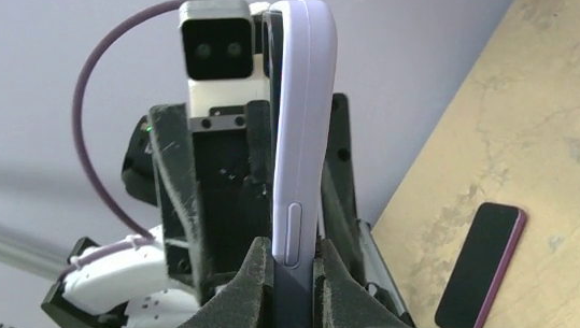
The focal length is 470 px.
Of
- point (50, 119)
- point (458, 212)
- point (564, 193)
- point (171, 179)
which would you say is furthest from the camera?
point (50, 119)

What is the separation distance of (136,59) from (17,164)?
0.850ft

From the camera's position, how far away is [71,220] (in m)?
0.78

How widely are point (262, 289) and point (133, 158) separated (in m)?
0.27

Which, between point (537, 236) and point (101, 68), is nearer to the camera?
point (537, 236)

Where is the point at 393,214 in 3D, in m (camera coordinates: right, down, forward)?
(0.161, 0.079, 0.722)

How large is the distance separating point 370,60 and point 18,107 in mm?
527

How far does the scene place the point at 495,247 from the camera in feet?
1.51

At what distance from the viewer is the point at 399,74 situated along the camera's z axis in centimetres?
71.9

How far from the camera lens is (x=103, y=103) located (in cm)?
70.7

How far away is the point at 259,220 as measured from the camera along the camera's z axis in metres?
0.28

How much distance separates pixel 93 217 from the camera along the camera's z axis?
0.78 meters

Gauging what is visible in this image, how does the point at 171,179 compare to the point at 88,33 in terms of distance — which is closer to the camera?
the point at 171,179

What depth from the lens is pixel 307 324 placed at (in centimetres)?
7.9

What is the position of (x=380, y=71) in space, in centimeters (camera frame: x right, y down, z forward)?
(13.7, -13.9, 71.6)

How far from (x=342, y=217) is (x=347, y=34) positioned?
0.52 m

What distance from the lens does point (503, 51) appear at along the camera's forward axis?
2.071 feet

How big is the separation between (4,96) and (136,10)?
9.33 inches

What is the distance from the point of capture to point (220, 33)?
0.28 metres

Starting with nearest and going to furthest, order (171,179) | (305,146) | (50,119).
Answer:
(305,146)
(171,179)
(50,119)

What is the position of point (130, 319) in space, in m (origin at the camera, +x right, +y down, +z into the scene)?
(-0.185, 0.181, 0.533)

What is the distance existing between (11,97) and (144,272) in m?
0.42

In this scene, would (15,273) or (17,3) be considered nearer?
(17,3)
